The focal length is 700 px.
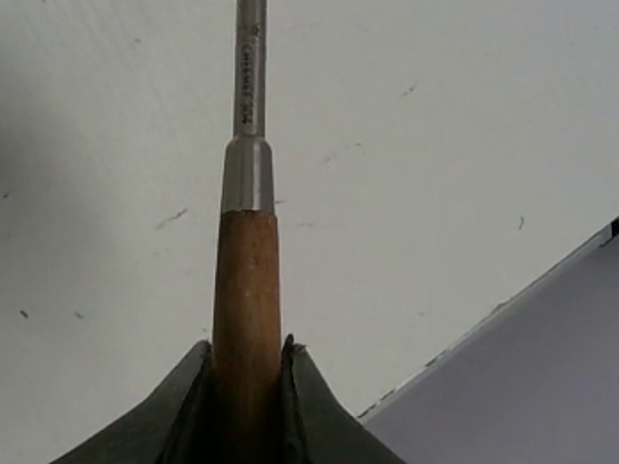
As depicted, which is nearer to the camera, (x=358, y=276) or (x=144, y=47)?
(x=144, y=47)

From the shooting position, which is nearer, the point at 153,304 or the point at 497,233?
the point at 153,304

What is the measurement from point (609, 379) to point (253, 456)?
14.60 inches

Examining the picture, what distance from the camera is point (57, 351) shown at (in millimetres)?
286

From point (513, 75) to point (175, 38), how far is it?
17.2 cm

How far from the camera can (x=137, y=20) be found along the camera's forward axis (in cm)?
24.1

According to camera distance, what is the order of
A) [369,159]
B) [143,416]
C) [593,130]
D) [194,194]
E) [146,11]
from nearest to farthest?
[143,416], [146,11], [194,194], [369,159], [593,130]

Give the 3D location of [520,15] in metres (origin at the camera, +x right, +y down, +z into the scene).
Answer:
(0.096, -0.099, 0.327)

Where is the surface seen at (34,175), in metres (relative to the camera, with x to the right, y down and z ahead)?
(-0.099, -0.020, 0.247)

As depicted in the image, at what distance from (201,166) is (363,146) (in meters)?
0.077

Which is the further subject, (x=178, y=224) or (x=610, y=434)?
(x=610, y=434)

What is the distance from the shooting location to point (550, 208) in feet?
1.336

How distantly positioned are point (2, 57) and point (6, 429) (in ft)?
0.527

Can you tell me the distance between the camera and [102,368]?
0.302 metres

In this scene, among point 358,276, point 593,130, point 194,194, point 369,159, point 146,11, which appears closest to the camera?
point 146,11

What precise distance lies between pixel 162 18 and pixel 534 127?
0.209m

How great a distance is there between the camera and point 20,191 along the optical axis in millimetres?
247

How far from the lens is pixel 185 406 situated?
0.321 ft

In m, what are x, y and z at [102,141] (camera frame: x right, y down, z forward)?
(-0.076, -0.033, 0.254)

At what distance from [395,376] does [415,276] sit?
2.79 inches

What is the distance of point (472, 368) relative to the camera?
1.499 ft

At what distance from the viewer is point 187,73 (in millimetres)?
259

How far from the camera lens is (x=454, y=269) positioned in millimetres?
391
